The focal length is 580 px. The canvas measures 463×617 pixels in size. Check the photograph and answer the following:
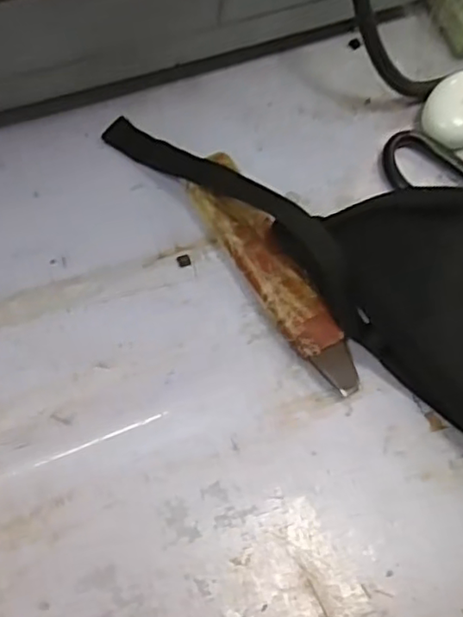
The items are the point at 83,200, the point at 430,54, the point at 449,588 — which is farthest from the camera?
the point at 430,54

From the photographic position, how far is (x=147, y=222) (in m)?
0.414

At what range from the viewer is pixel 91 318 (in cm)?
37.6

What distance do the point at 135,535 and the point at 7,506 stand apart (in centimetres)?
7.7

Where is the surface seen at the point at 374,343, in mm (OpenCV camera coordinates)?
(89, 26, 380)

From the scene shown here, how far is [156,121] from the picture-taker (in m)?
0.450

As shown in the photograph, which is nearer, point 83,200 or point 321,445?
point 321,445

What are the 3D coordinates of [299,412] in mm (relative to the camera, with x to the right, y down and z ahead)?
(42, 68, 364)

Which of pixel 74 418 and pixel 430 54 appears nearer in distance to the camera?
pixel 74 418

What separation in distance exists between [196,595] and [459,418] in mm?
191

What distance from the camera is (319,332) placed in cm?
37.3

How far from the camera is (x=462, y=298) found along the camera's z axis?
0.363 meters

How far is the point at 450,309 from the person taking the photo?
14.39 inches

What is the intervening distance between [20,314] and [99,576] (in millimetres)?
172

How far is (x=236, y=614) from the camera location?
0.299 metres

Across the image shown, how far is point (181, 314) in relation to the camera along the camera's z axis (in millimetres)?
386

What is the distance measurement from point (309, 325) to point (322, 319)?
10 millimetres

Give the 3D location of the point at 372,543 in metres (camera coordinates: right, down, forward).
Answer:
(0.084, 0.140, 0.330)

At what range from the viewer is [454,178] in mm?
463

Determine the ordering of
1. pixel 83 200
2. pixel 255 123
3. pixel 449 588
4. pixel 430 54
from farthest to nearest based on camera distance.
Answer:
pixel 430 54
pixel 255 123
pixel 83 200
pixel 449 588

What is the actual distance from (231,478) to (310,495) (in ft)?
0.159

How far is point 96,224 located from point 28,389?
12.5 cm
